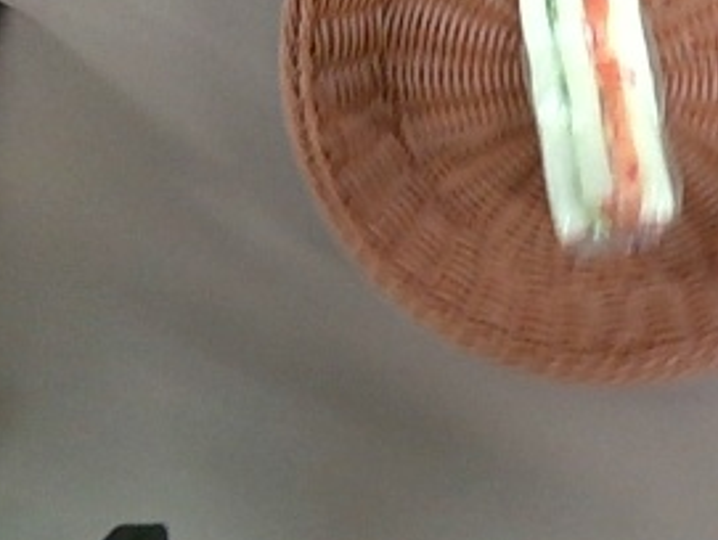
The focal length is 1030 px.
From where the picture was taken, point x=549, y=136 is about 40.4 cm away.
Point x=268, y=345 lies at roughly 59.0 cm from the camera.
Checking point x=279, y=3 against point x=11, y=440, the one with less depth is point x=279, y=3.
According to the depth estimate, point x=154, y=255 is 58.8 cm from the camera.
